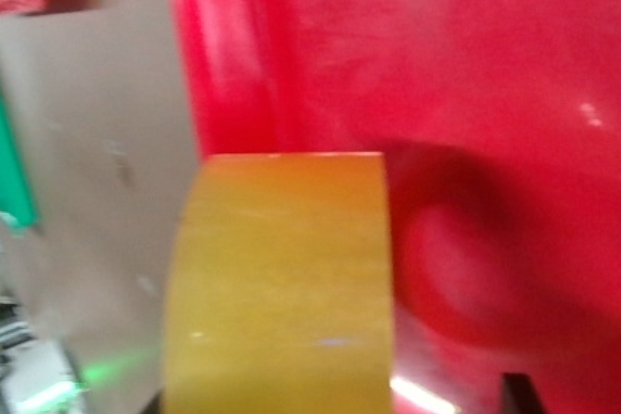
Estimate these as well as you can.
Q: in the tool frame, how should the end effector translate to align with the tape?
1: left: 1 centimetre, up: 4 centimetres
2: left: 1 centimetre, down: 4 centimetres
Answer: 1: left: 1 centimetre, up: 4 centimetres
